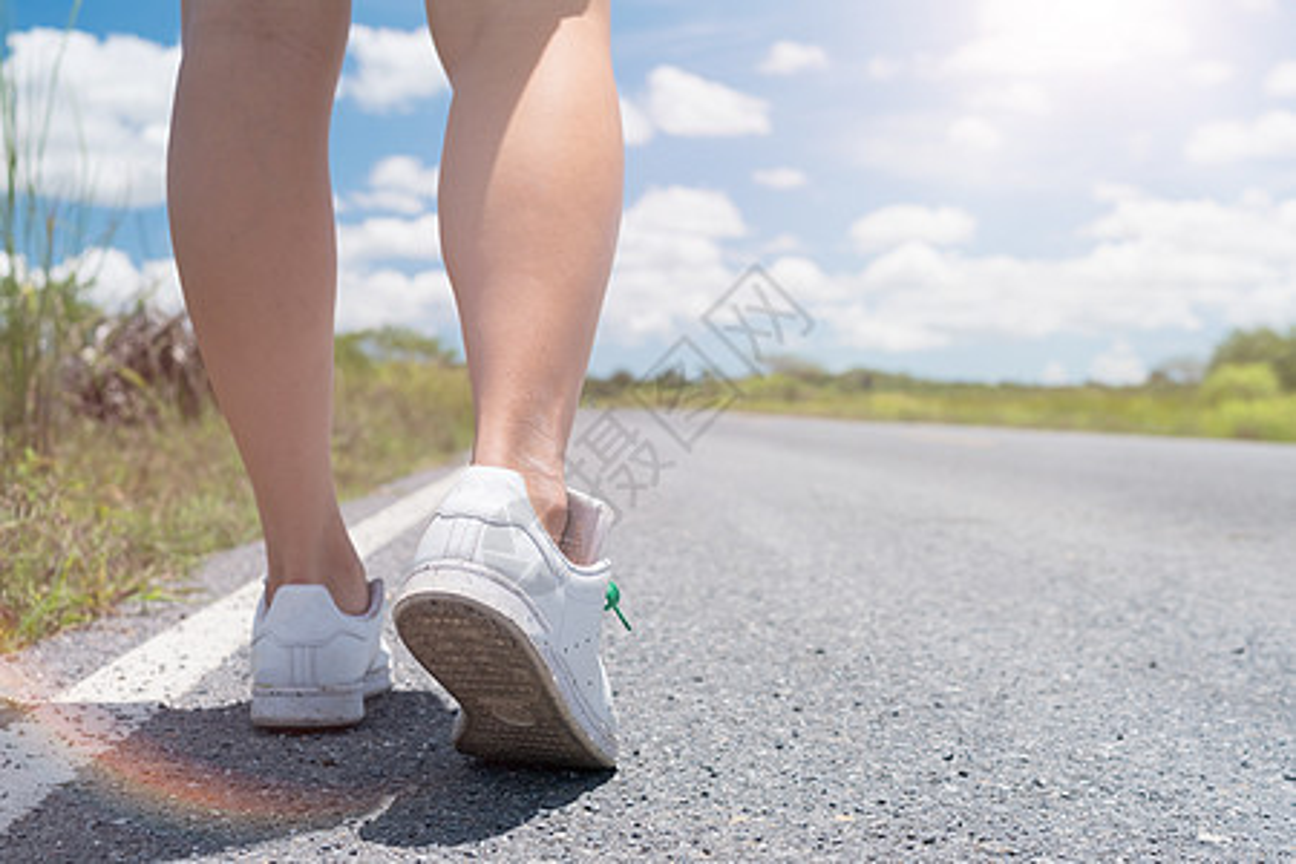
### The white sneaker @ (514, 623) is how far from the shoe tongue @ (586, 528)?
11.7 centimetres.

